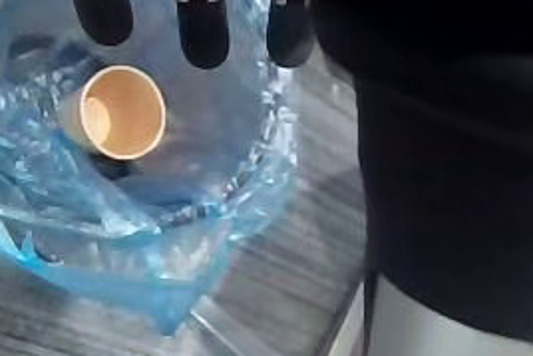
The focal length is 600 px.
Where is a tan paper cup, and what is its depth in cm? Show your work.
Position in the image: (120, 112)
Edge pixels: (120, 66), (120, 160)
Apparent size = 160 - 66 = 94 px
Physical size ≈ 8.5 cm
Distance = focal length · physical size / apparent size = 600 · 8.5 / 94 = 54.3 cm
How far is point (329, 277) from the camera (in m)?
0.770
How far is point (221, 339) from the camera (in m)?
0.671
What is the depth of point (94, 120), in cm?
53.9
